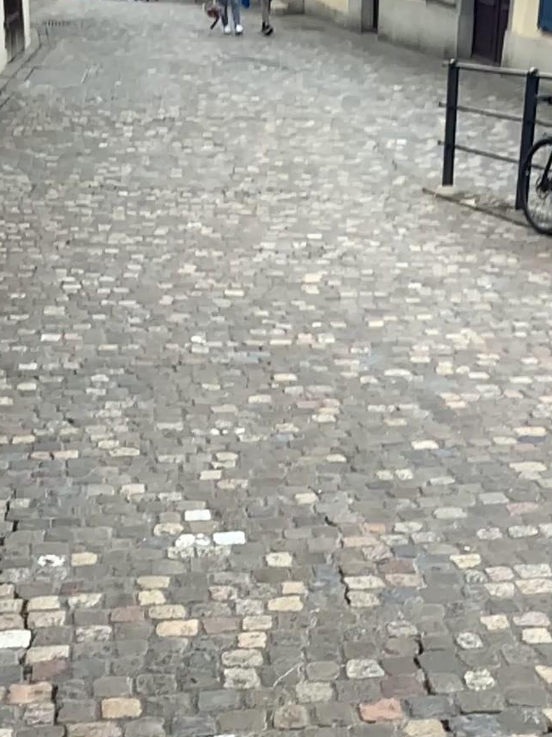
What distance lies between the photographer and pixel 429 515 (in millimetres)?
3994

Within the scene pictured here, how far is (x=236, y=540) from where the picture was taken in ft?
12.5

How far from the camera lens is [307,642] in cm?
318

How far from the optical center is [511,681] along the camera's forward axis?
297 cm

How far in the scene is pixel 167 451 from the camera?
14.7 ft

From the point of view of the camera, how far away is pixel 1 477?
169 inches

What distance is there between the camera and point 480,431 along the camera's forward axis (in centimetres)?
466
